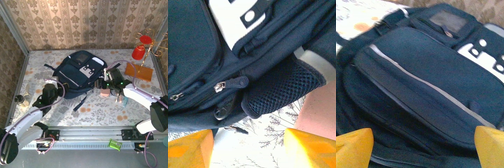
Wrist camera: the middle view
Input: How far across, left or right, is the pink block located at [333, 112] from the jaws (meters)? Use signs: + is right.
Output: +0.109
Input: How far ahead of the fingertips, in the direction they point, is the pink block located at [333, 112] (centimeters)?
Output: 7.0
